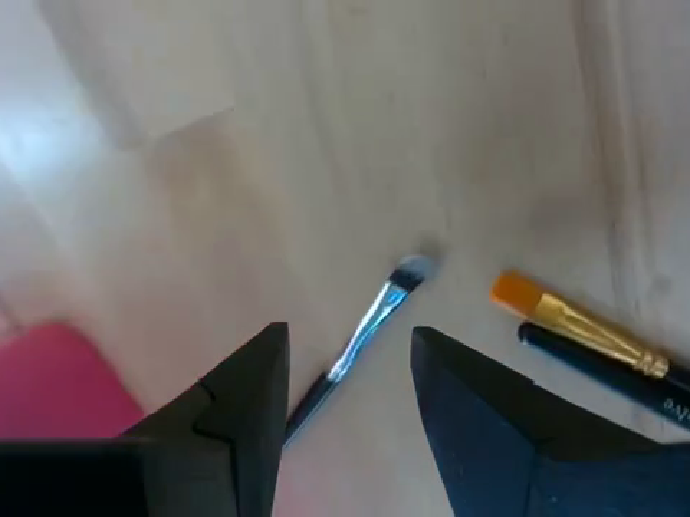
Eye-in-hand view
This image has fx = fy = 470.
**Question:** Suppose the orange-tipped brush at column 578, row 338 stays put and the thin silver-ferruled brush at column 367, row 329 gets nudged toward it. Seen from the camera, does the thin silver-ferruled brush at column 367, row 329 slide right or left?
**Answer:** right

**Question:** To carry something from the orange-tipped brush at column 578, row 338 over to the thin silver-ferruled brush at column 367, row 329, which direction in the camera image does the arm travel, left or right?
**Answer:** left

